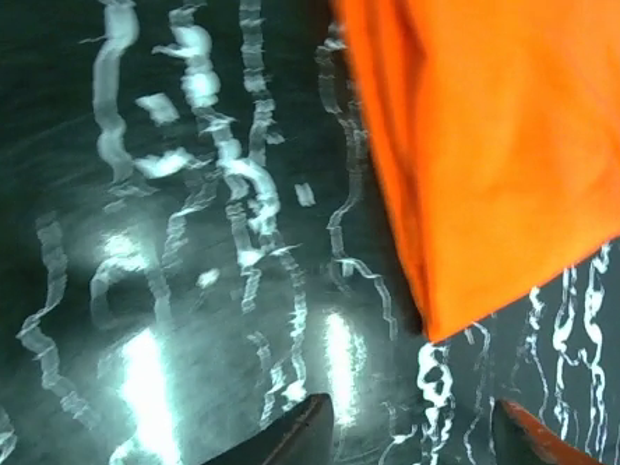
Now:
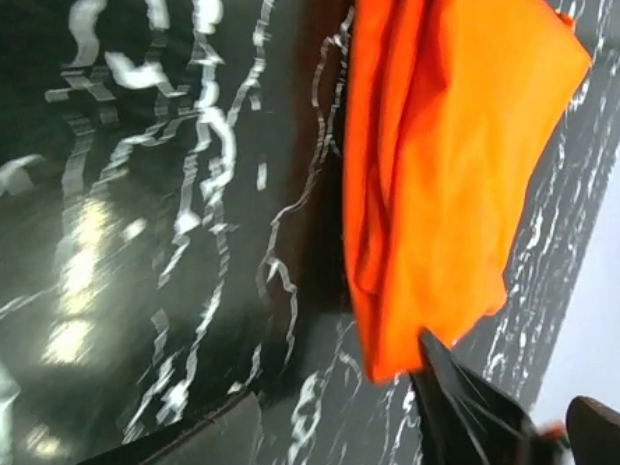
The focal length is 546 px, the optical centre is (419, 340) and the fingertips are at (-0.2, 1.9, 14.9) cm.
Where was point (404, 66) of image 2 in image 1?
[393, 48]
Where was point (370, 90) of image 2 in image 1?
[373, 77]
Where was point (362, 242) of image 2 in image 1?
[405, 222]
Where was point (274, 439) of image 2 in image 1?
[405, 409]
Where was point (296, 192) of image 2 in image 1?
[342, 194]
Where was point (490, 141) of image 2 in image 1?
[543, 68]
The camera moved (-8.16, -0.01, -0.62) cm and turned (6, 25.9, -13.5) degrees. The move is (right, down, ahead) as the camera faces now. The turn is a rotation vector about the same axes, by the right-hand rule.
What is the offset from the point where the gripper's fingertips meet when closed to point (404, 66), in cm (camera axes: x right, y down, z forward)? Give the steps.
Same point in image 1: (393, 48)
Lens distortion: small
With the camera's turn undone = (393, 48) rotated by (-6, -25.9, 13.5) degrees = (203, 65)
Parallax in x = 203 − 404 = -201 px
Pixels from centre = 203 − 419 = -216 px
Depth = (focal length × move right − pixels from centre × move ahead) / parallax = (546 × (-8.16) − (-216) × (-0.62)) / (-201) = (-4455.36 − 133.92) / (-201) = -4589.28 / (-201) = 22.8 cm
Right of the camera = (x − centre x) × depth / focal length = (404 − 419) × 22.8 / 546 = -0.6 cm
Down from the camera = (y − centre y) × depth / focal length = (66 − 340) × 22.8 / 546 = -11.4 cm
From the fingertips = (right, down, depth) − fingertips = (-0.6, -11.4, 22.8) − (-0.2, 1.9, 14.9) = (-0.4, -13.3, 7.9) cm
Between the fingers? no
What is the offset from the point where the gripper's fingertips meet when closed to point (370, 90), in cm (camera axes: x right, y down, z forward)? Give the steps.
Same point in image 1: (373, 77)
Lens distortion: small
With the camera's turn undone = (373, 77) rotated by (-6, -25.9, 13.5) degrees = (173, 83)
Parallax in x = 173 − 370 = -197 px
Pixels from centre = 173 − 419 = -246 px
Depth = (focal length × move right − pixels from centre × move ahead) / parallax = (546 × (-8.16) − (-246) × (-0.62)) / (-197) = (-4455.36 − 152.52) / (-197) = -4607.88 / (-197) = 23.4 cm
Right of the camera = (x − centre x) × depth / focal length = (370 − 419) × 23.4 / 546 = -2.1 cm
Down from the camera = (y − centre y) × depth / focal length = (90 − 340) × 23.4 / 546 = -10.7 cm
From the fingertips = (right, down, depth) − fingertips = (-2.1, -10.7, 23.4) − (-0.2, 1.9, 14.9) = (-1.9, -12.6, 8.5) cm
Between the fingers? no
